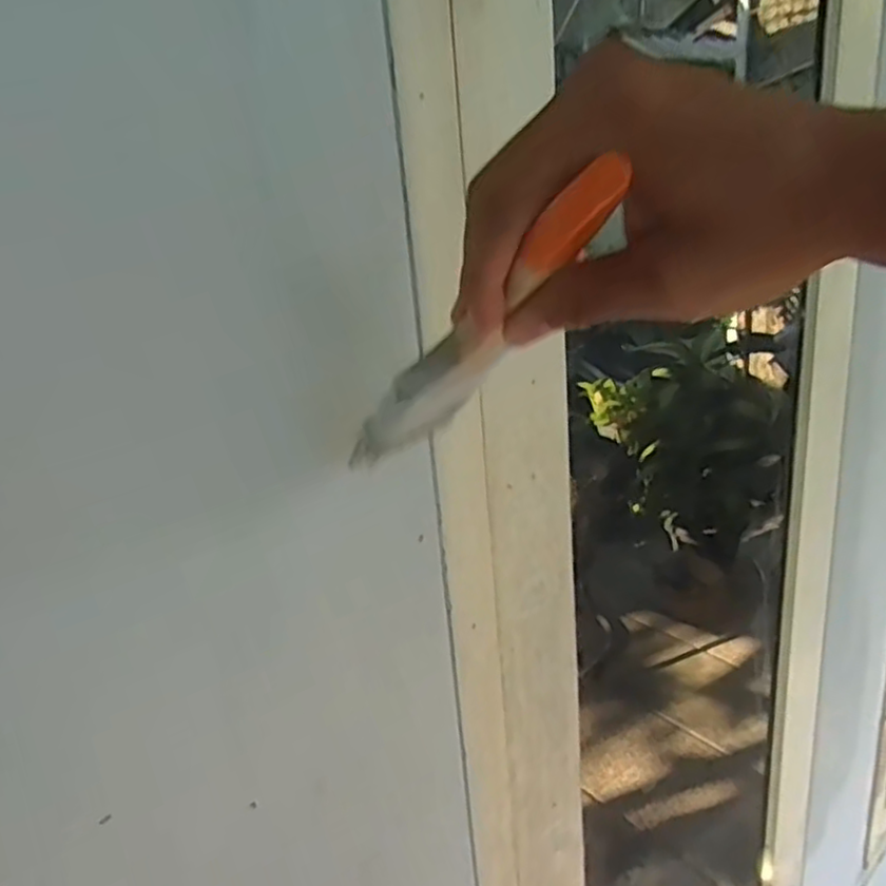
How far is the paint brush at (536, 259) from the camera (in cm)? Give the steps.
Edge pixels: (628, 160), (358, 467)
Physical span parallel to the image plane ≈ 15.5 cm
Apparent span = √((628 - 358)² + (467 - 160)²) = 409 px
Focal length ≈ 740 px
Depth = focal length · physical span / apparent span = 740 · 15.5 / 409 = 28.0 cm
